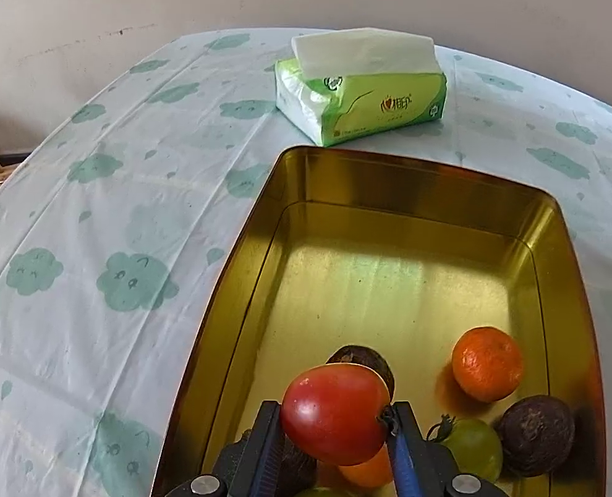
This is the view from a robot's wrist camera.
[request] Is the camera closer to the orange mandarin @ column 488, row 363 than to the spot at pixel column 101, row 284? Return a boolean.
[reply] true
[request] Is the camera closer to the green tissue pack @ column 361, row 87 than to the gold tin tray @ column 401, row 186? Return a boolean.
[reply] false
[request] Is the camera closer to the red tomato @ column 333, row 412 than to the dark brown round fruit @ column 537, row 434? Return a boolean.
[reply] true
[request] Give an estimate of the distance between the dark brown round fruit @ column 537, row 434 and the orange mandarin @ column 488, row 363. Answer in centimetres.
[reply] 4.2 centimetres
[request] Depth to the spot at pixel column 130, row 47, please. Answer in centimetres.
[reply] 89.2 centimetres
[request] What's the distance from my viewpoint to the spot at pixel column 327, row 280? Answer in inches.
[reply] 8.8 inches
